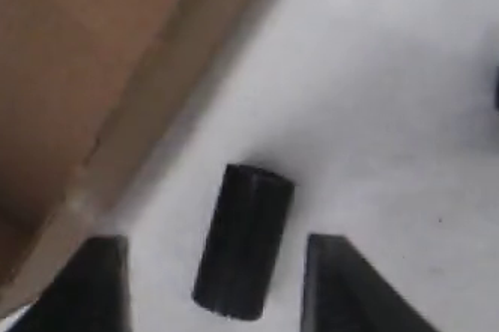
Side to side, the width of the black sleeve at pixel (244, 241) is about 2 centimeters.
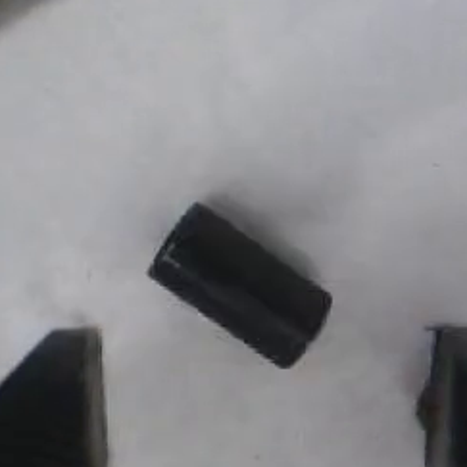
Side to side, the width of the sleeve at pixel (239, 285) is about 2 centimeters.
